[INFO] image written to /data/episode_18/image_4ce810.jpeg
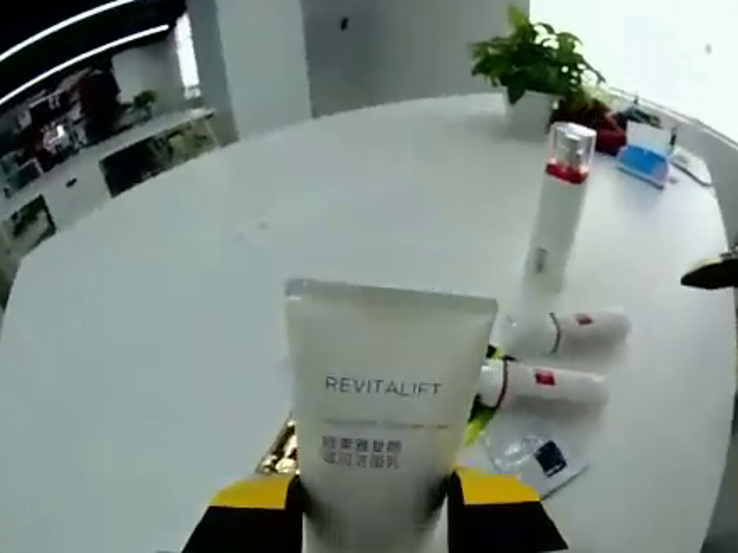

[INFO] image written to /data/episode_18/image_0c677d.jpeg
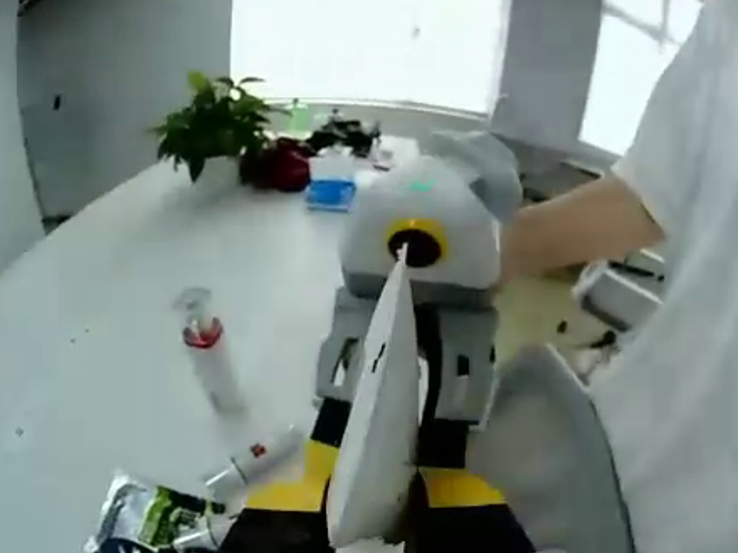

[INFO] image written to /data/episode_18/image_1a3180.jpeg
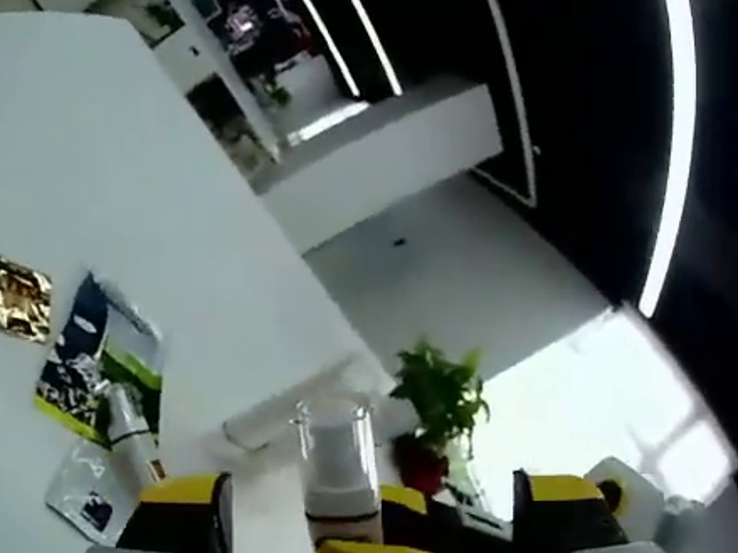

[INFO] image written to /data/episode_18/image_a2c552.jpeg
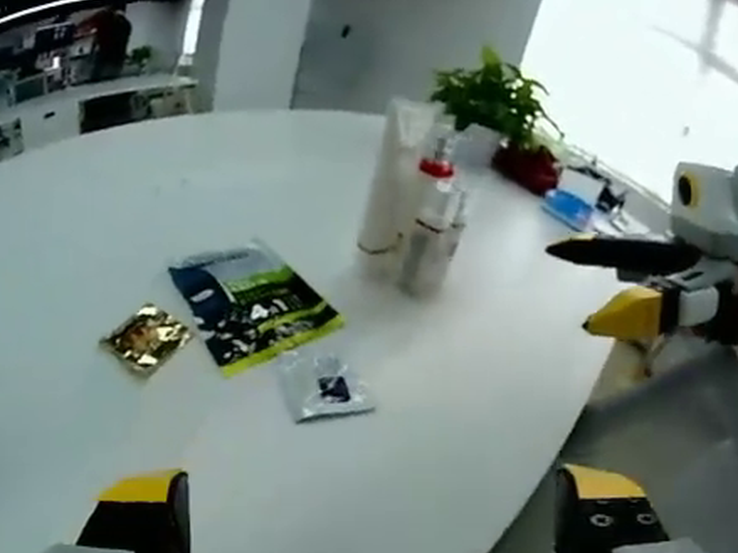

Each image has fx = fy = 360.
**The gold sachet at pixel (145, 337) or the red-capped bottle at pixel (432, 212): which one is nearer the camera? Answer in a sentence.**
I'd say the gold sachet.

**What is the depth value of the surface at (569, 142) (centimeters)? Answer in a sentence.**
It's roughly 193.9 centimetres from the lens.

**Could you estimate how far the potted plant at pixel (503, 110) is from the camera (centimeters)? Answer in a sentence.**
The camera is 85.1 centimetres from the potted plant at pixel (503, 110).

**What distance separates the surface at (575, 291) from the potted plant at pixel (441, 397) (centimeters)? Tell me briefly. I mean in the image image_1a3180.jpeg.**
About 214.1 centimetres apart.

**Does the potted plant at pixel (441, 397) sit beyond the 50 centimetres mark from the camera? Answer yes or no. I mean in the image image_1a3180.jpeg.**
yes

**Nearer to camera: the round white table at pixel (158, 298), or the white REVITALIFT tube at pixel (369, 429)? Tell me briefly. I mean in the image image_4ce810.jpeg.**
Closer: the white REVITALIFT tube

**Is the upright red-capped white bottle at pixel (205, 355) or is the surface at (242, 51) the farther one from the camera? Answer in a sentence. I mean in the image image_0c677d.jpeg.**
The surface at (242, 51), it's more distant.

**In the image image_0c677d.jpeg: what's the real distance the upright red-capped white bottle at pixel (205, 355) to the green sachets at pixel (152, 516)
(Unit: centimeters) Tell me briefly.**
Roughly 19.0 centimetres.

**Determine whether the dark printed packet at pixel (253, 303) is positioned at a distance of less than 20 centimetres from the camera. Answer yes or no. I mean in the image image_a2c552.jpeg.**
no

